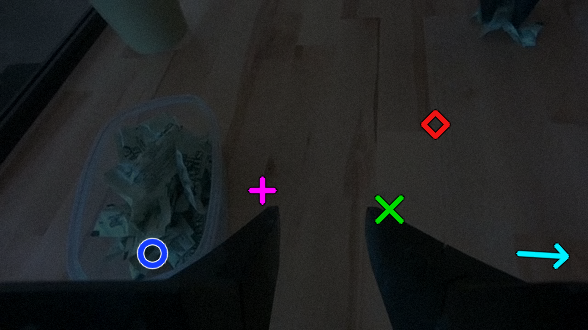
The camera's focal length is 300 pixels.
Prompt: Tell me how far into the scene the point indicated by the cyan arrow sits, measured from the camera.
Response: 7 in

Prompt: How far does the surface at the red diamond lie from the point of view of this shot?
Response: 10 in

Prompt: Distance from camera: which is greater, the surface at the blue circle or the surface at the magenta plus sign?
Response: the surface at the magenta plus sign

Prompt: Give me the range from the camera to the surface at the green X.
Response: 8 in

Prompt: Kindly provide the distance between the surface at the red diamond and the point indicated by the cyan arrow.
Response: 5 in

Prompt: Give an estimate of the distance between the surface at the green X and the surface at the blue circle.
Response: 6 in

